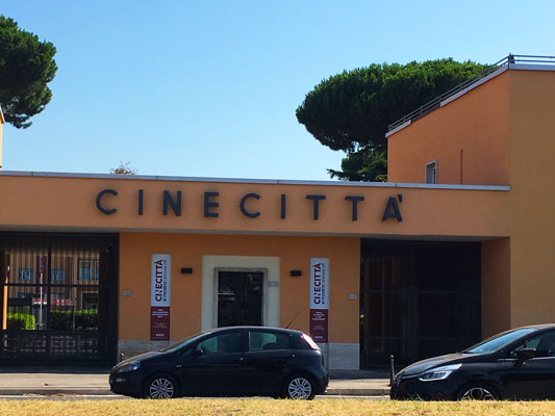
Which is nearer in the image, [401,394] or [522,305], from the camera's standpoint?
[401,394]

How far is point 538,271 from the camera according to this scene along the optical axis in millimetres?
23573

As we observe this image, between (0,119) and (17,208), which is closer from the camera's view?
(17,208)

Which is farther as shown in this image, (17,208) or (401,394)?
(17,208)

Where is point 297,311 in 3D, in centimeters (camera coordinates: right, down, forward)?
(50, 261, 2410)

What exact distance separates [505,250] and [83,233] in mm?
10447

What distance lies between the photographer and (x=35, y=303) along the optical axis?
2346cm

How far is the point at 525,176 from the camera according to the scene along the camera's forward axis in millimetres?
23713

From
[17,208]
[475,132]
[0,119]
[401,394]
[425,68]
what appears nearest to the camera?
[401,394]

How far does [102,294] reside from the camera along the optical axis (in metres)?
23.9

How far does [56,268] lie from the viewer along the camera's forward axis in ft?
77.7

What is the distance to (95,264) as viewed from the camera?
2393cm

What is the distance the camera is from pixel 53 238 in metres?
23.7

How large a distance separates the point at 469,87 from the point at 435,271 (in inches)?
199

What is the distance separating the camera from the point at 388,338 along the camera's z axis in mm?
25129

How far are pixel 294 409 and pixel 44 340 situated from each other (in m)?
13.4

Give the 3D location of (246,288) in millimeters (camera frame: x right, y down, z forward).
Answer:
(-792, 2044, 24182)

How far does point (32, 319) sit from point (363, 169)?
24.6 meters

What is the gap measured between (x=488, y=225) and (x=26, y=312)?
11.6 metres

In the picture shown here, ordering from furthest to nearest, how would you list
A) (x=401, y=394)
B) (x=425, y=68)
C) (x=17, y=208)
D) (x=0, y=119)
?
1. (x=425, y=68)
2. (x=0, y=119)
3. (x=17, y=208)
4. (x=401, y=394)

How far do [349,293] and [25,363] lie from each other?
8.30 m

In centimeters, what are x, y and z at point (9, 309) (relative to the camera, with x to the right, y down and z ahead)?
(-666, 253, 2345)

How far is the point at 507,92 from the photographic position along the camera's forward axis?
2366 centimetres
